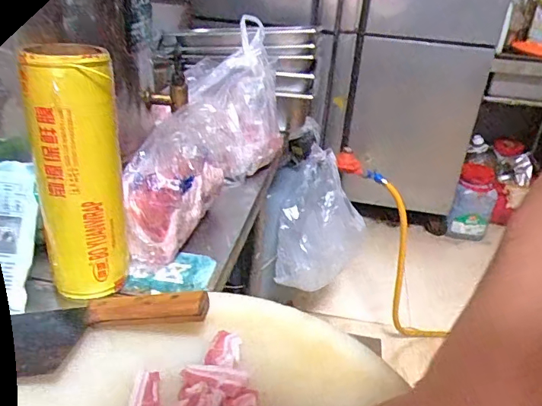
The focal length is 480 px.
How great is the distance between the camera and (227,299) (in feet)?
1.643

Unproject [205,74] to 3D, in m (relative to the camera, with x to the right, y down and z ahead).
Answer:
(-0.114, -0.225, 0.839)

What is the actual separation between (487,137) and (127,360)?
2.219 meters

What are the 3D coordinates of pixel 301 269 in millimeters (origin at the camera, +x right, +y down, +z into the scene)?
(85, 189, 1358)

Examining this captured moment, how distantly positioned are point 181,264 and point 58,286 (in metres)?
0.148

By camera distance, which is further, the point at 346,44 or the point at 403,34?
the point at 403,34

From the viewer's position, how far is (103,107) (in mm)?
476

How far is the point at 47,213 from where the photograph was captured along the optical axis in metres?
0.504

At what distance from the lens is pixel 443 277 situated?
6.619ft

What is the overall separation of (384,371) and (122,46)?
500 mm

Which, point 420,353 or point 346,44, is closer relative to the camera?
point 420,353

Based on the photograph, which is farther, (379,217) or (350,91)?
(379,217)

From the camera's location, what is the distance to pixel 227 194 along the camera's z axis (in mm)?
813

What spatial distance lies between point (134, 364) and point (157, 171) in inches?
9.48

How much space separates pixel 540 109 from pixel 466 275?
0.869 meters

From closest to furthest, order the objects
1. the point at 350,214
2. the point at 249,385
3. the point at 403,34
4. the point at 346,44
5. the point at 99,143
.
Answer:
the point at 249,385 → the point at 99,143 → the point at 350,214 → the point at 346,44 → the point at 403,34

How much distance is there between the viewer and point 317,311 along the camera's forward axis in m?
1.709

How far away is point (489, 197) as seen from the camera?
2.169 meters

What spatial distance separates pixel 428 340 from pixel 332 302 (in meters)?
0.344

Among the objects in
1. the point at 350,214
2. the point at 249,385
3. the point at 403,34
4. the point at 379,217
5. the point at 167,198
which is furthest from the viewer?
the point at 379,217

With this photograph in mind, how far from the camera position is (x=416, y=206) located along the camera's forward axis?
7.138 ft

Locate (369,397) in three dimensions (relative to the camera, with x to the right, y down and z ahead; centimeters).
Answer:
(8.4, 16.5, 40.6)

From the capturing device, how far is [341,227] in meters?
1.312
